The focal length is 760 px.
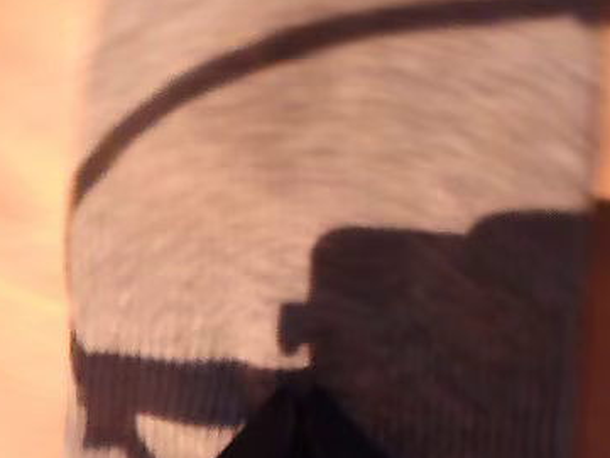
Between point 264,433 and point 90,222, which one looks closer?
point 264,433

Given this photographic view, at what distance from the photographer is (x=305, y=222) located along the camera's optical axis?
125 mm

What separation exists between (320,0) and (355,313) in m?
0.05

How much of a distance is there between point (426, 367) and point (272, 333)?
2.6 centimetres

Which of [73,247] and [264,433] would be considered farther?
[73,247]

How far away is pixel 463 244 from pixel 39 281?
7.6 centimetres

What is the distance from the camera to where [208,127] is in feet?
0.41

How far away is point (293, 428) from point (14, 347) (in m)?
0.06

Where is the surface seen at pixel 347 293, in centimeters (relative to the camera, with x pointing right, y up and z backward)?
(0.7, -1.1, -12.6)

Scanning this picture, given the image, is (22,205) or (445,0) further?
(22,205)

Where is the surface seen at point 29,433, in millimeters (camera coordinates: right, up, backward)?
(-54, -40, -148)

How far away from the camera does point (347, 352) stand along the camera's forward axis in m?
0.13

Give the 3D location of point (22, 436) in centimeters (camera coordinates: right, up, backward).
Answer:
(-5.6, -4.1, -14.9)

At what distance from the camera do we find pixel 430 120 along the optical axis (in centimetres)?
11.7

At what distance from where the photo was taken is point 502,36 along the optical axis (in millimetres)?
112

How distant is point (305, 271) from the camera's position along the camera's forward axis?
4.98 inches

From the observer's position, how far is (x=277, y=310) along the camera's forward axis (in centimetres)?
12.9

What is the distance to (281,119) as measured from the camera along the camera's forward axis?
122 mm

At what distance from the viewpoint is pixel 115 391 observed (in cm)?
14.1

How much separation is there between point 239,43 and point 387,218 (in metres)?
0.04
